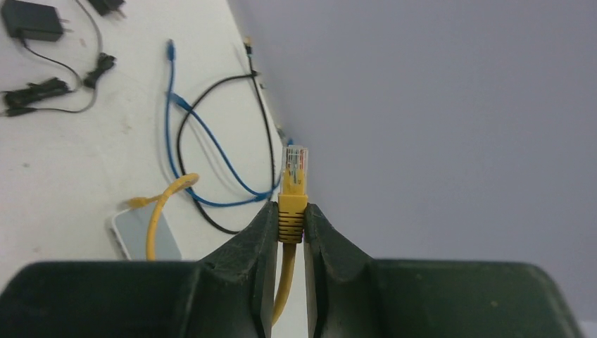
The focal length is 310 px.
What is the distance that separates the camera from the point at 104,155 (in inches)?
16.02

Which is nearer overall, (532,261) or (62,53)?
(62,53)

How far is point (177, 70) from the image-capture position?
0.535m

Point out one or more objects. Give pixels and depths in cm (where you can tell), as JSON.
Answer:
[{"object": "thin black cable", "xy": [181, 128]}, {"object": "clear-tipped yellow network plug", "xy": [294, 165]}, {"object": "white worktop", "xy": [70, 162], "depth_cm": 37.3}, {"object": "thin blue cable", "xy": [219, 149]}]

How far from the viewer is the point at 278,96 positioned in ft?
2.440

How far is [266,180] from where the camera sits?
0.667 meters

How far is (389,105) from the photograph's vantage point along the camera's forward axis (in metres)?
0.612

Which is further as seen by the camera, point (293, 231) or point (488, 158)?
point (488, 158)

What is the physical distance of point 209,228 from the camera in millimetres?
521

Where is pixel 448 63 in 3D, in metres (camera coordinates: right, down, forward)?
(0.269, -0.186, 0.536)

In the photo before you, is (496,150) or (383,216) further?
(383,216)

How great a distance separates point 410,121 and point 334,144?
178mm

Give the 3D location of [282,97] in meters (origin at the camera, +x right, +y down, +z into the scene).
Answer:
(-0.033, -0.171, 0.738)

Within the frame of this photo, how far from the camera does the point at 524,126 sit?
0.505 meters

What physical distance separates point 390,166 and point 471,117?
0.179 m

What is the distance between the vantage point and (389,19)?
56.2 cm

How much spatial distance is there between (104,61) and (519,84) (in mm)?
635

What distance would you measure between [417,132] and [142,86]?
19.64 inches
